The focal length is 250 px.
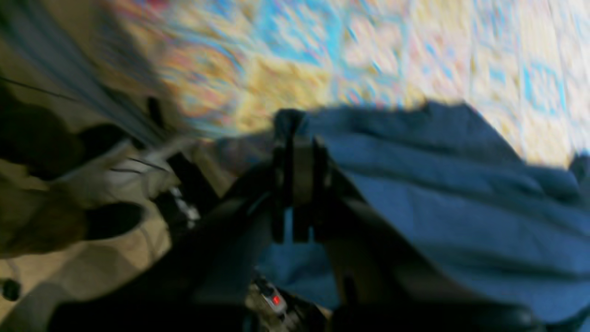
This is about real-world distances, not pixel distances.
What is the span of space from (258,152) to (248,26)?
14.2 cm

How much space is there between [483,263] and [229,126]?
0.906 ft

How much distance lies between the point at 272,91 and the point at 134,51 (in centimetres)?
13.4

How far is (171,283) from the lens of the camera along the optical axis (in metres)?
0.052

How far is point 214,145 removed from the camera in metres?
0.230

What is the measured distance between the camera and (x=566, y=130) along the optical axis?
0.338m

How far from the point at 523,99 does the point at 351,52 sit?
0.248 metres

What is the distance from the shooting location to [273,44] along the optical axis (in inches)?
10.54

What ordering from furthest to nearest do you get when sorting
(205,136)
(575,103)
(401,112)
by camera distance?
(575,103)
(401,112)
(205,136)

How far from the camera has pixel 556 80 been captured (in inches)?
13.96

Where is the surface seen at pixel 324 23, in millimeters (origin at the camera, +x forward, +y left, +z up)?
(287, -29, 167)

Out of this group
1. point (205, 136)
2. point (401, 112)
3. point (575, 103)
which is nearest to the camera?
point (205, 136)

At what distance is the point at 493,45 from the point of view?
339 mm

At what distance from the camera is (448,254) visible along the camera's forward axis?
0.234 meters

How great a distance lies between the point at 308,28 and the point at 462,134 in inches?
8.19

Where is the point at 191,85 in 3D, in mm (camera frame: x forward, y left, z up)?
(239, 103, 79)

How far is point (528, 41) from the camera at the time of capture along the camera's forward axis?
0.357 metres

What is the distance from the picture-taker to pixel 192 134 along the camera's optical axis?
233 millimetres

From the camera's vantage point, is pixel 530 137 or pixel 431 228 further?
pixel 530 137

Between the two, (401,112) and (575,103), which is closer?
(401,112)

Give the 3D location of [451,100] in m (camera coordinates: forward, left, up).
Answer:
(0.305, -0.185, 0.083)

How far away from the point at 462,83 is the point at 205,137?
314mm

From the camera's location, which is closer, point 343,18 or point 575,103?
point 343,18
